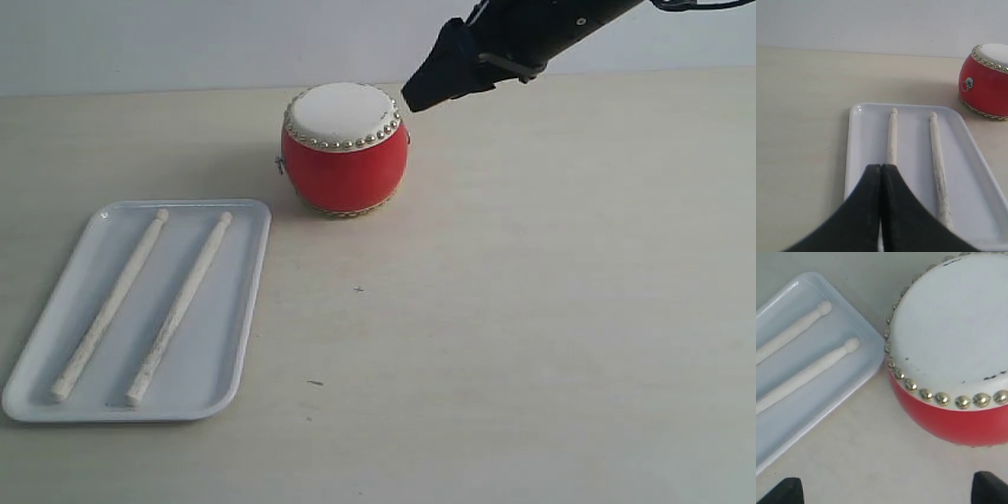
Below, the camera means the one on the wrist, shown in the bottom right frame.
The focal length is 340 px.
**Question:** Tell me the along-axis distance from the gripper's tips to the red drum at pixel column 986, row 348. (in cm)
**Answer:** 10.7

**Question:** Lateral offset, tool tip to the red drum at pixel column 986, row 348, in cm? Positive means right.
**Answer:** 6.3

